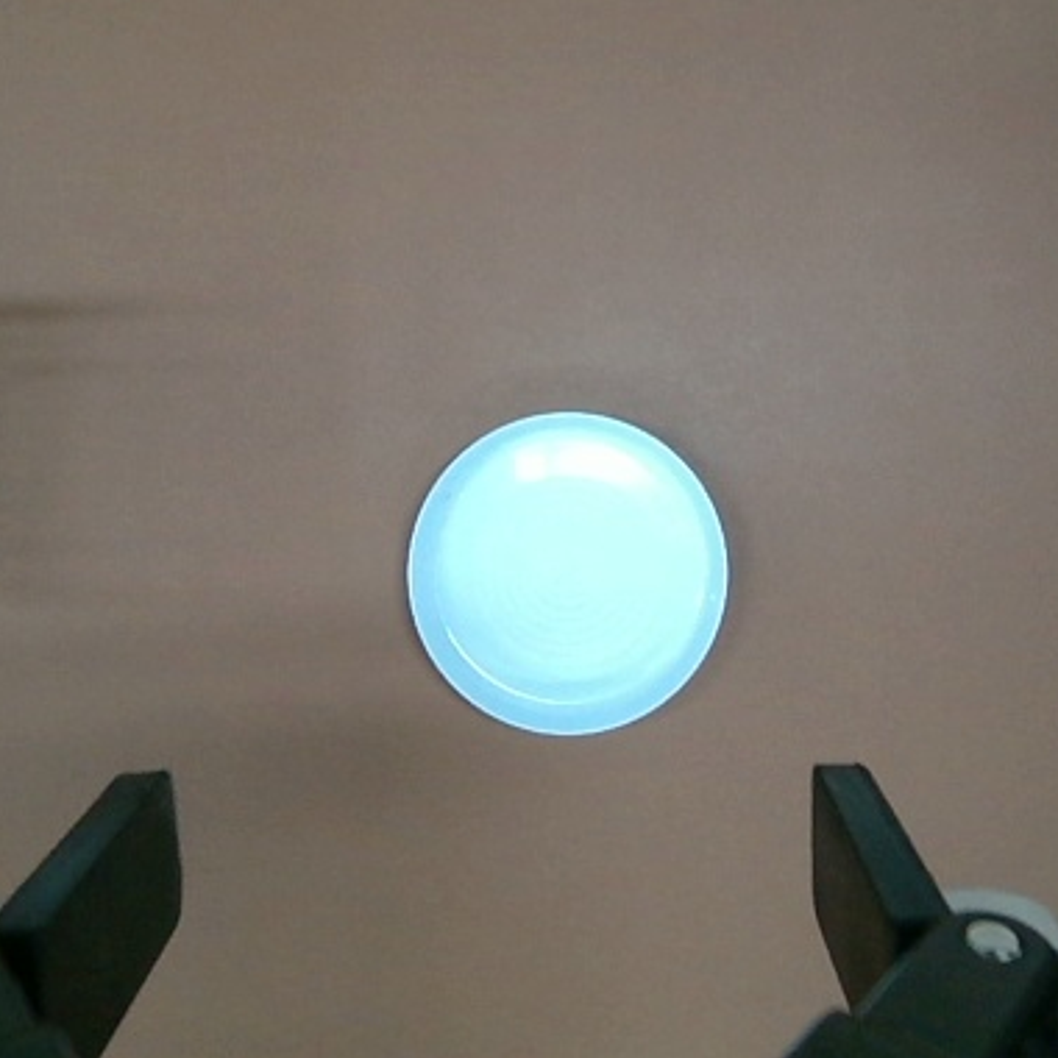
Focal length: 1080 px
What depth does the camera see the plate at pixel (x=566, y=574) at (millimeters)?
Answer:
635 mm
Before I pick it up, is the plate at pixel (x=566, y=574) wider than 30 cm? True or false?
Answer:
false
